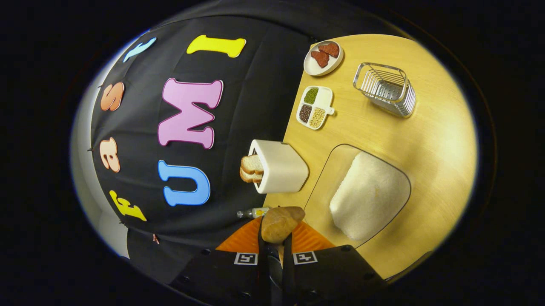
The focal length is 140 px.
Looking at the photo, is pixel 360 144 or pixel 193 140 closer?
pixel 360 144

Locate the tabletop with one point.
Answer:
[434, 136]

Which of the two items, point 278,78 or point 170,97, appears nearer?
point 170,97

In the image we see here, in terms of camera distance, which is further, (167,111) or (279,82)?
(279,82)

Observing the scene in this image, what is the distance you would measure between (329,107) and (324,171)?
21.7 centimetres

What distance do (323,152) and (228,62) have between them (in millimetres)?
622

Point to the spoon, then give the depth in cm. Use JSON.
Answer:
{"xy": [281, 223], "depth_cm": 9.4}

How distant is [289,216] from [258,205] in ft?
2.655

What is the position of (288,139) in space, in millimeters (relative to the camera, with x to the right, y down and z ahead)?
(66, -84, 591)

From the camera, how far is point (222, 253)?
0.059 m

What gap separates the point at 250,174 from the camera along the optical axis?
426mm

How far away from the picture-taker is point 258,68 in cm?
53.4

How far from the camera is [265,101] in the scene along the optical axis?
61.2cm

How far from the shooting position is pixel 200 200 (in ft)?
2.216

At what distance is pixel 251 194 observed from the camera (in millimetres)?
799

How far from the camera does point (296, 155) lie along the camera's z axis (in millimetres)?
473

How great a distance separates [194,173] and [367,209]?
2.432ft

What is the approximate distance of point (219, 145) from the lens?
2.044ft

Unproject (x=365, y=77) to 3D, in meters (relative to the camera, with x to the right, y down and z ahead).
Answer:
(0.239, -0.233, 0.232)
